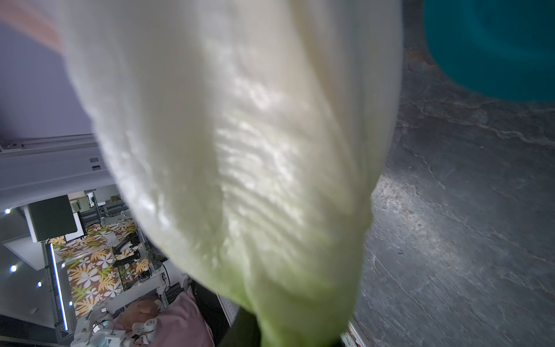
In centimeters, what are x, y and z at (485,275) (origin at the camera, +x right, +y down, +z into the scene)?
(16.9, 8.2, 15.9)

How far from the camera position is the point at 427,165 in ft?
0.561

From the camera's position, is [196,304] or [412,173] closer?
[412,173]

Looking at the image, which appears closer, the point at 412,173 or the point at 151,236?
the point at 151,236

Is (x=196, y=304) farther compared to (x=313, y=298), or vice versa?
(x=196, y=304)

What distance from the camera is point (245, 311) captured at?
0.217 ft

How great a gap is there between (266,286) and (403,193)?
0.581 feet

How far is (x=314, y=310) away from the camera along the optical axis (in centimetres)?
6.4

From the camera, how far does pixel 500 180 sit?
14.1cm

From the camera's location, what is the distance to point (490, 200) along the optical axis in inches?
5.79

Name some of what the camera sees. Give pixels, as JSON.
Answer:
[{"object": "ribbed stalk", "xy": [240, 150]}]

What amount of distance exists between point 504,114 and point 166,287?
3.699ft

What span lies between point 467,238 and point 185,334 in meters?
0.920

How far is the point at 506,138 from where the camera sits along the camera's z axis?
135 mm

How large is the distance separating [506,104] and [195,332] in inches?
39.25

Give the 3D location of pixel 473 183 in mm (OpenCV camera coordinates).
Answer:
(152, 11, 152)

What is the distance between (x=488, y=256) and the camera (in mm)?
155

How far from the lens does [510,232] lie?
0.144 metres
